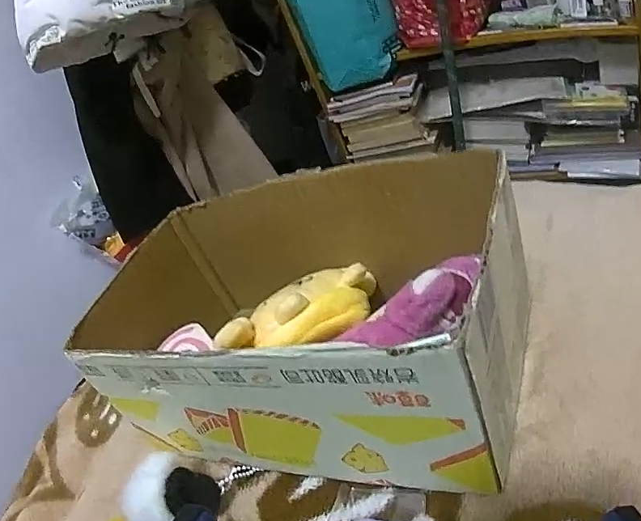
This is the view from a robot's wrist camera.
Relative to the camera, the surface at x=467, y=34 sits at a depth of 0.867 m.
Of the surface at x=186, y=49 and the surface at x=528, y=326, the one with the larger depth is the surface at x=186, y=49.
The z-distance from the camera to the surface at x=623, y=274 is 0.292 m.
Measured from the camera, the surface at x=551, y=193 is 0.399 m away.
